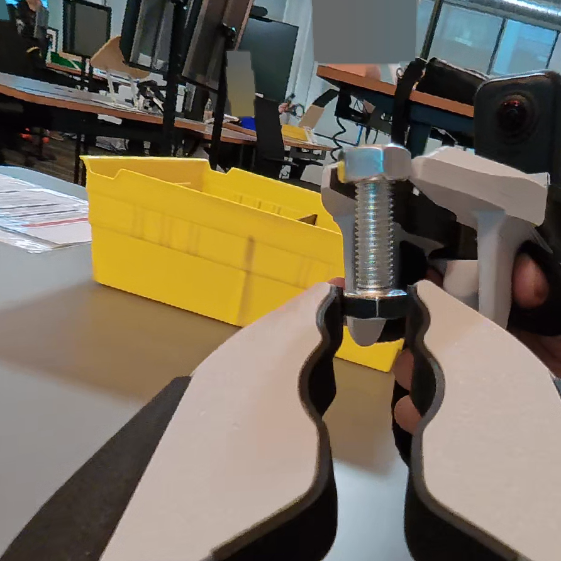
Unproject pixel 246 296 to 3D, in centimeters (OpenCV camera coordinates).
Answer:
(-2.3, 1.6, 42.5)

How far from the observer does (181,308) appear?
450 millimetres

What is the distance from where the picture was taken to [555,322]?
0.542ft

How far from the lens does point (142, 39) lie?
1.14 metres

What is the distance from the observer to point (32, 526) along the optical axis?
73 mm

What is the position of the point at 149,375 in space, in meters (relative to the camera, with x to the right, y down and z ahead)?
(-0.079, 0.063, 0.341)

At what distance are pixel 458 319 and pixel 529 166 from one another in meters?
0.18

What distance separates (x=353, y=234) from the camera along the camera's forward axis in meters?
0.17

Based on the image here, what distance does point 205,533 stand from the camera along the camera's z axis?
67 millimetres

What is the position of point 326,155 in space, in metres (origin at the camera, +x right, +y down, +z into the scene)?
(0.485, -1.164, 4.962)

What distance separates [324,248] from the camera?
15.32 inches

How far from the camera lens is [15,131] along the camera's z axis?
294.8 centimetres

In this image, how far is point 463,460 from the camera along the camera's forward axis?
7.1cm
